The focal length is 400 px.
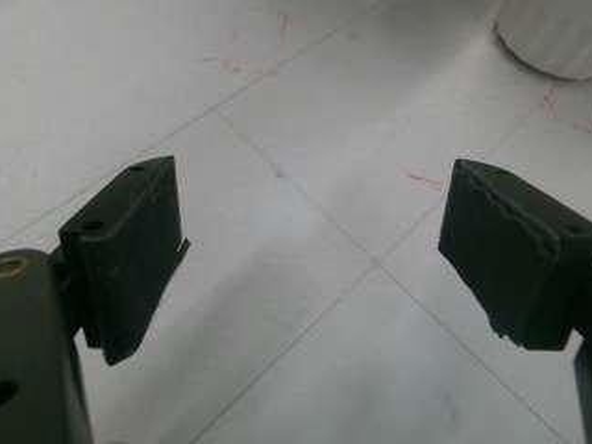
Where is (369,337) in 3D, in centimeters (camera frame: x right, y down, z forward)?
(2.4, 3.8, 13.1)

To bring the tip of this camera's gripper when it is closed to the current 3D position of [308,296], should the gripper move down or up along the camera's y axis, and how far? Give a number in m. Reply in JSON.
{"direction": "down", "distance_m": 0.030}

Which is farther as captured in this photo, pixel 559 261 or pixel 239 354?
pixel 239 354

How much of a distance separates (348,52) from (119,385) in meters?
0.166

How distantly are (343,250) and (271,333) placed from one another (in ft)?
0.128

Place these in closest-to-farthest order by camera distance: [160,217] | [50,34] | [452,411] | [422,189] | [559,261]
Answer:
1. [559,261]
2. [160,217]
3. [452,411]
4. [422,189]
5. [50,34]

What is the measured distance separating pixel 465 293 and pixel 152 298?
10.4 cm

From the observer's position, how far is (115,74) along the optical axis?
17.3cm

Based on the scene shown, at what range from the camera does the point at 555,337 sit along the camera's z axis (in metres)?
0.077

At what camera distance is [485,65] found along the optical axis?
0.193 metres

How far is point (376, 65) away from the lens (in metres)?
0.187

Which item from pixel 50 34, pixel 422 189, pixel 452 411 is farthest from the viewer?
pixel 50 34

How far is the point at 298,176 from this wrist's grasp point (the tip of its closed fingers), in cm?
5.1

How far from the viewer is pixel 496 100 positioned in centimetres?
18.3

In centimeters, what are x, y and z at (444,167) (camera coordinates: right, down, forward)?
(6.0, -2.2, 16.4)

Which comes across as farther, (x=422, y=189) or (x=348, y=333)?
(x=422, y=189)

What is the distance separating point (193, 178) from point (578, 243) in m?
0.123

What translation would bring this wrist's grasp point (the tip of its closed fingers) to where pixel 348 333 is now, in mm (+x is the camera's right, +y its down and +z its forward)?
(15, 41, 23)

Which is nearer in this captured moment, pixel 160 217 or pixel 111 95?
pixel 160 217

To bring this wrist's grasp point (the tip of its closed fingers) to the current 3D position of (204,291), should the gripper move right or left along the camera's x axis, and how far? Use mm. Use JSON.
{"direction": "left", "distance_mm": 32}

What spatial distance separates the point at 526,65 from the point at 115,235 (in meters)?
0.203

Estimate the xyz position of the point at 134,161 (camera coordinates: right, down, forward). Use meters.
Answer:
(-0.063, -0.023, 0.155)

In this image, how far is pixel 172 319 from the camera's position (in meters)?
0.129

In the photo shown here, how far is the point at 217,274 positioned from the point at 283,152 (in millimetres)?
57

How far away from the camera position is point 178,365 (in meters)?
0.123

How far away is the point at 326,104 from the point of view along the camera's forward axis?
17.4cm

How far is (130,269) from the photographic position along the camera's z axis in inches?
3.17
